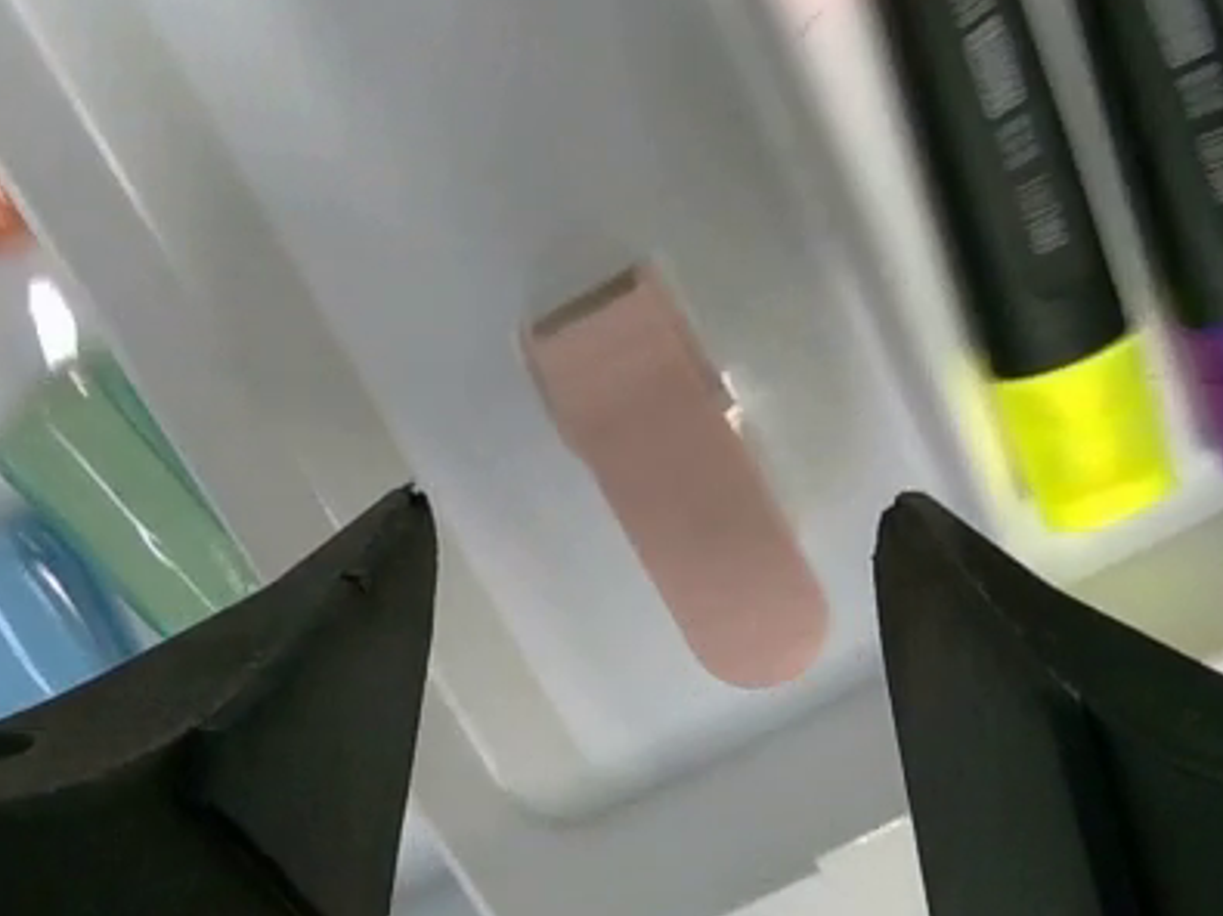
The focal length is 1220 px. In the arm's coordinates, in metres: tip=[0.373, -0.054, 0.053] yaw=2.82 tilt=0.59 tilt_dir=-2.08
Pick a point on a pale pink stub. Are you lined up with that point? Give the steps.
Pale pink stub: at (673, 475)
Going straight down, the gripper lands at: (632, 442)
Gap right in the picture ≈ 0.005 m
Gap up in the picture ≈ -0.006 m
Picture right, in the arm's axes = (cos(yaw), sin(yaw)) = (cos(2.82), sin(2.82)) = (-0.949, 0.316)
Picture up, in the arm's axes = (-sin(yaw), cos(yaw)) = (-0.316, -0.949)
Move = gap right × picture right + gap up × picture up = 0.005 × (-0.949, 0.316) + (-0.006) × (-0.316, -0.949) = (-0.003, 0.007) m
New position = tip + move = (0.373, -0.054) + (-0.003, 0.007) = (0.370, -0.047) m
Distance to move = √((-0.003)² + 0.007²) = 0.008 m
Lined up (within 0.02 m)? 0.008 < 0.02, so yes
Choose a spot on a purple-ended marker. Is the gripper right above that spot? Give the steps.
Purple-ended marker: at (1205, 150)
Going straight down, the gripper lands at: (632, 442)
Gap right in the picture ≈ 0.097 m
Gap up in the picture ≈ 0.038 m
Picture right, in the arm's axes = (cos(yaw), sin(yaw)) = (cos(2.82), sin(2.82)) = (-0.949, 0.316)
Picture up, in the arm's axes = (-sin(yaw), cos(yaw)) = (-0.316, -0.949)
Move = gap right × picture right + gap up × picture up = 0.097 × (-0.949, 0.316) + 0.038 × (-0.316, -0.949) = (-0.104, -0.005) m
New position = tip + move = (0.373, -0.054) + (-0.104, -0.005) = (0.269, -0.059) m
Distance to move = √((-0.104)² + (-0.005)²) = 0.104 m
Lined up (within 0.02 m)? 0.104 ≥ 0.02, so no
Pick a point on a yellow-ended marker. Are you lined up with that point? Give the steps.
Yellow-ended marker: at (1023, 211)
Going straight down, the gripper lands at: (632, 442)
Gap right in the picture ≈ 0.065 m
Gap up in the picture ≈ 0.028 m
Picture right, in the arm's axes = (cos(yaw), sin(yaw)) = (cos(2.82), sin(2.82)) = (-0.949, 0.316)
Picture up, in the arm's axes = (-sin(yaw), cos(yaw)) = (-0.316, -0.949)
Move = gap right × picture right + gap up × picture up = 0.065 × (-0.949, 0.316) + 0.028 × (-0.316, -0.949) = (-0.071, -0.006) m
New position = tip + move = (0.373, -0.054) + (-0.071, -0.006) = (0.302, -0.060) m
Distance to move = √((-0.071)² + (-0.006)²) = 0.071 m
Lined up (within 0.02 m)? 0.071 ≥ 0.02, so no
